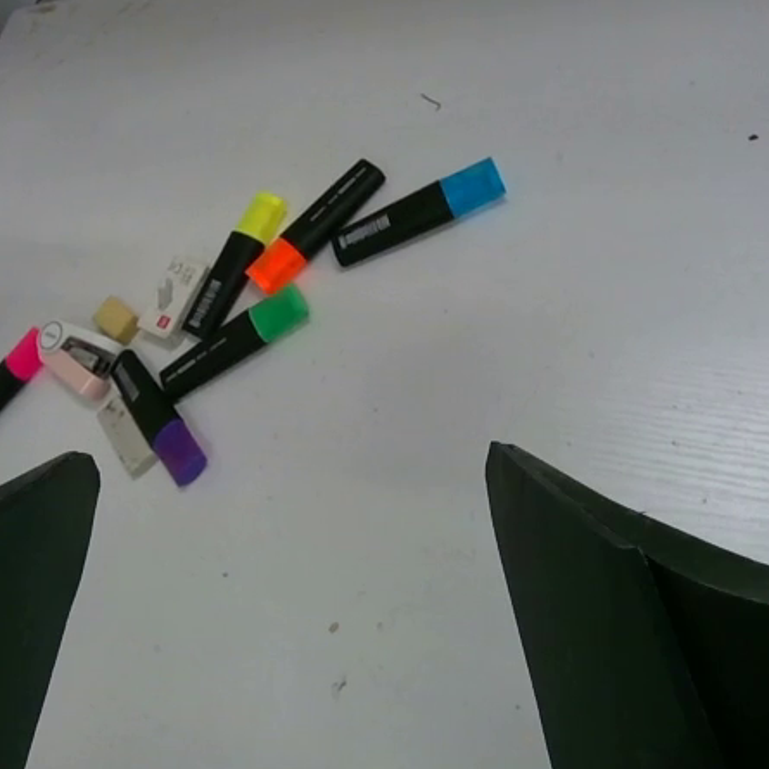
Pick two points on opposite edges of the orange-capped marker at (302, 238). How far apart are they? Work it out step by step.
Physical span ≈ 10.3 cm
Edges: (258, 286), (372, 165)
Apparent span = √((372 − 258)² + (286 − 165)²) = 166 px
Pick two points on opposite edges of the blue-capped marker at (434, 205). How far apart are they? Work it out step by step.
Physical span ≈ 10.3 cm
Edges: (334, 252), (498, 176)
Apparent span = √((498 − 334)² + (252 − 176)²) = 181 px
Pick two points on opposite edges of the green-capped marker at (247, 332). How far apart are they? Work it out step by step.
Physical span ≈ 10.5 cm
Edges: (162, 384), (304, 299)
Apparent span = √((304 − 162)² + (384 − 299)²) = 165 px
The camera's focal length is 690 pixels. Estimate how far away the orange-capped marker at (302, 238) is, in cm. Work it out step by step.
Depth = focal length × physical span / apparent span = 690 × 10.3 / 166 = 42.8 cm
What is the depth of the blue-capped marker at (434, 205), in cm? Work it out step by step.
Depth = focal length × physical span / apparent span = 690 × 10.3 / 181 = 39.3 cm
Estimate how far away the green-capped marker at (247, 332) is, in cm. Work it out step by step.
Depth = focal length × physical span / apparent span = 690 × 10.5 / 165 = 43.9 cm
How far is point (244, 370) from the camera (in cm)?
42.2
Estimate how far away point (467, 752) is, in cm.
29.9
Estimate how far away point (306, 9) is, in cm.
52.4
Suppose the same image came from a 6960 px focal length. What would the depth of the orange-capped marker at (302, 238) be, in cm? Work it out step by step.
Depth = focal length × physical span / apparent span = 6960 × 10.3 / 166 = 431.9 cm
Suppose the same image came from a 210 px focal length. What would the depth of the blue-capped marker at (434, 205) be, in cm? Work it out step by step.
Depth = focal length × physical span / apparent span = 210 × 10.3 / 181 = 12.0 cm
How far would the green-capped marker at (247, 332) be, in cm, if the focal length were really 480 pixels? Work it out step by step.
Depth = focal length × physical span / apparent span = 480 × 10.5 / 165 = 30.5 cm
